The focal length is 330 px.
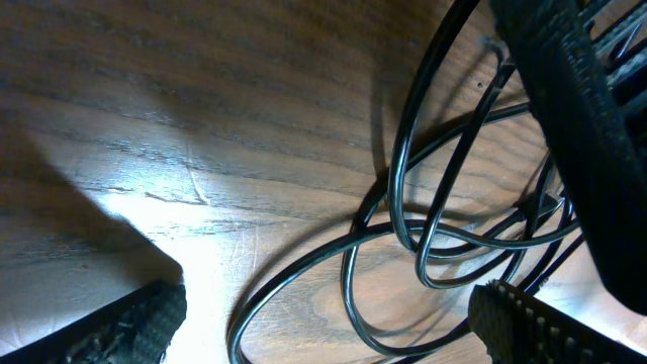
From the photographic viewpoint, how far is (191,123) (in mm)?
77

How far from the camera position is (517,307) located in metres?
0.08

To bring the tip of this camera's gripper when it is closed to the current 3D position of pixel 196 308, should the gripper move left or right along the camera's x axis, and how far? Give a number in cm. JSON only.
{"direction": "left", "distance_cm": 4.0}

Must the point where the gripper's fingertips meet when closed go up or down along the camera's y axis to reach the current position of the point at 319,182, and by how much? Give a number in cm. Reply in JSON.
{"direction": "up", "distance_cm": 3.4}

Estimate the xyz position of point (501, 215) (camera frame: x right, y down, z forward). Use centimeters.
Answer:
(9.4, 1.8, 17.4)

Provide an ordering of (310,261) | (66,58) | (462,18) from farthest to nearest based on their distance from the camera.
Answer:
(310,261)
(462,18)
(66,58)

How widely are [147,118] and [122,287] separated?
48 millimetres

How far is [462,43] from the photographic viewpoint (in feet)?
0.35

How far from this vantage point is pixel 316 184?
104 millimetres

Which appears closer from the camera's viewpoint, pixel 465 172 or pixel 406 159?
pixel 406 159

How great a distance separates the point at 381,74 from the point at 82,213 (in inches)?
3.33

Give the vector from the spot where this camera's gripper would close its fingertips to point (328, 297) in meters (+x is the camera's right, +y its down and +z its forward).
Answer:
(0.002, 0.013, 0.039)

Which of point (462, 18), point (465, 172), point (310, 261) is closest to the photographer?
point (462, 18)

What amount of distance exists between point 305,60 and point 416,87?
0.04 meters

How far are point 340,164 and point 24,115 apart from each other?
0.247ft

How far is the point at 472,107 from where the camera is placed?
0.12m

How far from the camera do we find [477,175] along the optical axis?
145mm

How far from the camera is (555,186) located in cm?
18.4

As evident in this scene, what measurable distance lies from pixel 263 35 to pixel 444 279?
14.7 cm

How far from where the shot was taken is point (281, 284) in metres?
0.11

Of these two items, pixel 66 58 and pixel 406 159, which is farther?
pixel 406 159

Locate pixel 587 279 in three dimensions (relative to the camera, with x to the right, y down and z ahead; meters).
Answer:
(0.265, 0.098, 0.328)

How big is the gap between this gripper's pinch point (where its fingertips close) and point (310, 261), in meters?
0.02

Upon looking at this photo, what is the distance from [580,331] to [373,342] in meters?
0.11

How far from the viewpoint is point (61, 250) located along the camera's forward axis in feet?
0.25

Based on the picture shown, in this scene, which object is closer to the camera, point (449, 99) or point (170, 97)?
point (170, 97)

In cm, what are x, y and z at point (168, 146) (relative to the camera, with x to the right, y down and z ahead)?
(-3.7, -0.9, 7.7)
